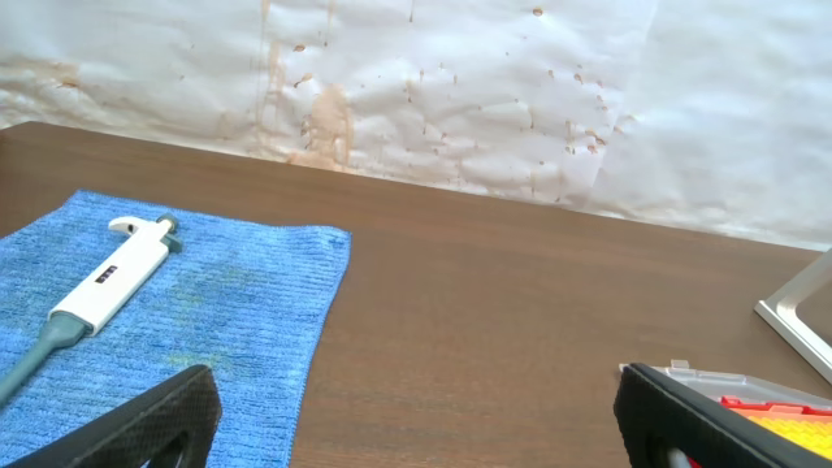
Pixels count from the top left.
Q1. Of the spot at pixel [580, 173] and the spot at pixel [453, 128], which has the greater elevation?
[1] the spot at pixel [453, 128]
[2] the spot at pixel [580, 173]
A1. [1]

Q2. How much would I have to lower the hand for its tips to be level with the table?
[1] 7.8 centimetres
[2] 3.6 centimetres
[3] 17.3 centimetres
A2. [3]

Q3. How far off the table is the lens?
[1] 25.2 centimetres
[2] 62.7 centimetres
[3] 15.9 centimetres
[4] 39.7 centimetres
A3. [1]

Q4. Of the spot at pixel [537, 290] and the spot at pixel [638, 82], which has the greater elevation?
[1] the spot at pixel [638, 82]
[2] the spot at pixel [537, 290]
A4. [1]

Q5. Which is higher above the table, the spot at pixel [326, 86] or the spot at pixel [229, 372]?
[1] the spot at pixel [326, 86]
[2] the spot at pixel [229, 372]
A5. [1]

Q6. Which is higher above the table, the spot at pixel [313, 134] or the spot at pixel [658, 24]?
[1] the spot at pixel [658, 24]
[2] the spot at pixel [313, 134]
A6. [1]

